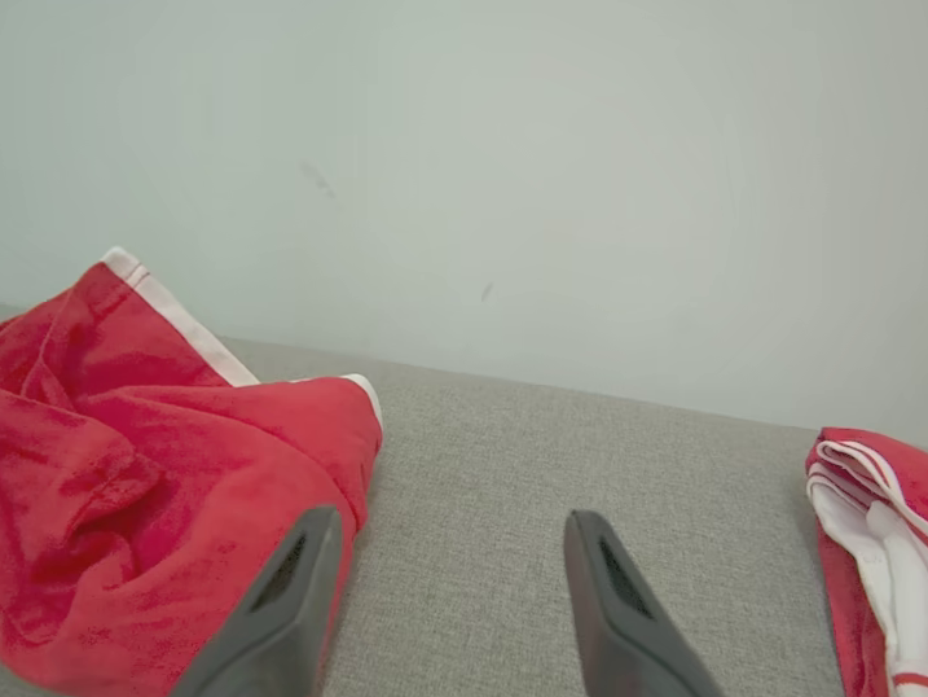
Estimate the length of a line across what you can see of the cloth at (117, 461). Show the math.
Real span ≈ 14.4 cm
Opposite edges: (8, 667), (193, 321)
Span in pixels = √((193 - 8)² + (667 - 321)²) = 392 px
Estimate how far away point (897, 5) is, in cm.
42.5
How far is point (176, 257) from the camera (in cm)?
64.6
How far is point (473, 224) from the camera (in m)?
0.565
